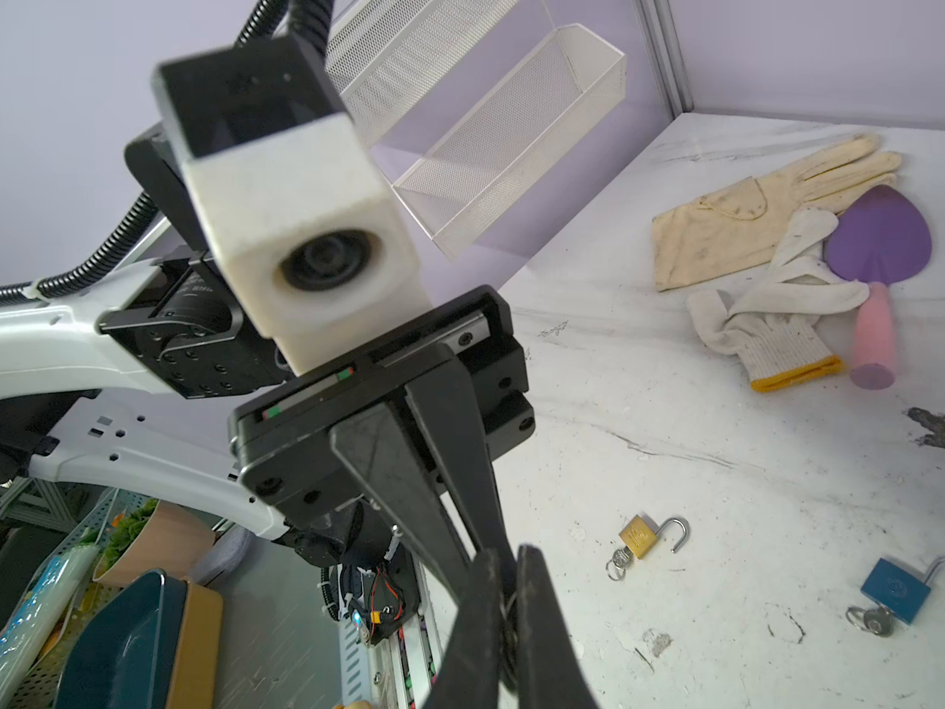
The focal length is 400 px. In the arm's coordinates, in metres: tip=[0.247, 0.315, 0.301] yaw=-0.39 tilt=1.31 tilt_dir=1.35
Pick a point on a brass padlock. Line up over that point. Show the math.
Brass padlock: at (639, 537)
Going straight down, the gripper lands at: (734, 699)
Gap right in the picture ≈ -0.036 m
Gap up in the picture ≈ 0.102 m
Picture right, in the arm's axes = (cos(yaw), sin(yaw)) = (cos(-0.39), sin(-0.39)) = (0.925, -0.380)
Picture up, in the arm's axes = (-sin(yaw), cos(yaw)) = (0.380, 0.925)
Move = gap right × picture right + gap up × picture up = -0.036 × (0.925, -0.380) + 0.102 × (0.380, 0.925) = (0.005, 0.108) m
Goal = tip + move = (0.247, 0.315) + (0.005, 0.108) = (0.252, 0.423) m
Length of the move = √(0.005² + 0.108²) = 0.108 m
Lined up to begin with (within 0.02 m)? 0.108 ≥ 0.02, so no
